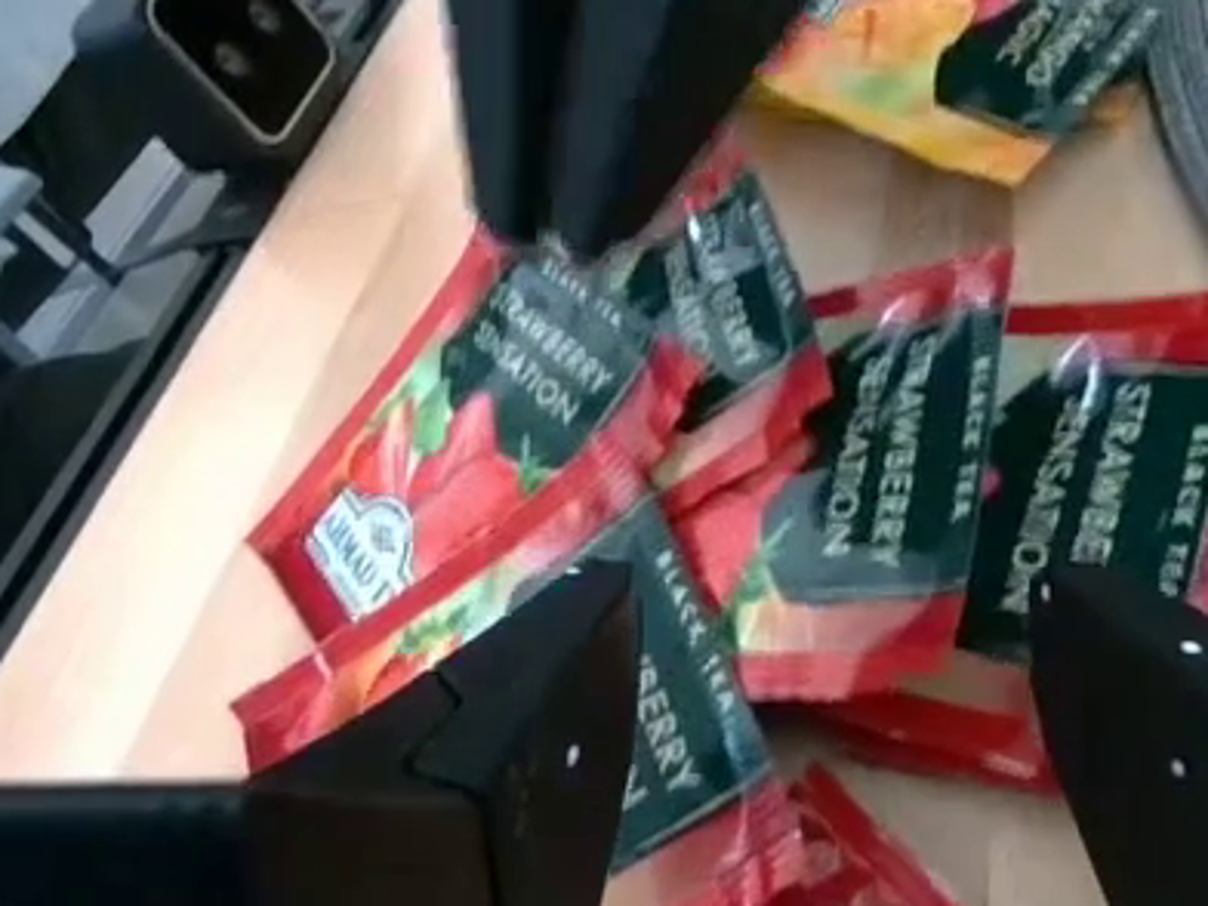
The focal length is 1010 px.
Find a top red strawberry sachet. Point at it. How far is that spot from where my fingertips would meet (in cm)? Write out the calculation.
Where the fingertips would meet: at (840, 585), depth ≈ 10.9 cm
Top red strawberry sachet: at (531, 374), depth ≈ 16.1 cm
Forward = object depth - fingertip depth = 16.1 - 10.9 = 5.2 cm
Right of the fingertips ≈ -4.4 cm
Down from the fingertips ≈ -2.5 cm
Distance = √(forward² + right² + down²) = √(5.2² + (-4.4)² + (-2.5)²) = 7.3 cm
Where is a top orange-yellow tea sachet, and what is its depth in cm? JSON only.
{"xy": [963, 41], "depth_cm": 18.0}
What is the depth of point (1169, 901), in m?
0.08
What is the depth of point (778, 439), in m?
0.14
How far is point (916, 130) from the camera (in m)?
0.18
